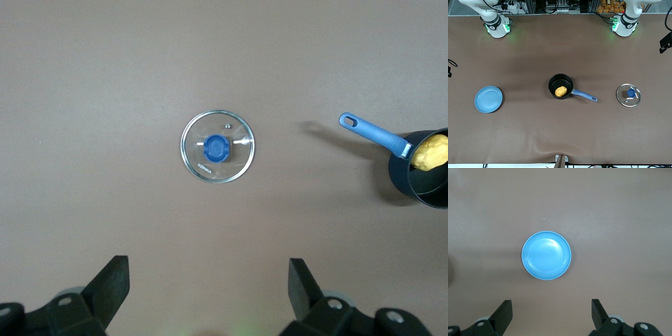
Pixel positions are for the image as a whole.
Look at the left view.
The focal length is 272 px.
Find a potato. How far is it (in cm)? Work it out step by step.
Location: (431, 151)
Edges: (429, 137), (429, 170)
Span in the image = 170 − 137 = 33 px
True span ≈ 7.2 cm
Distance = focal length × true span ÷ span in the image = 272 × 7.2 ÷ 33 = 59.3 cm
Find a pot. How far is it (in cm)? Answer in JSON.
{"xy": [424, 184], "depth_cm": 63.3}
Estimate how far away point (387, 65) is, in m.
0.61
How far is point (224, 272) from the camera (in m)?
0.69
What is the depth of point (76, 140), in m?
0.65
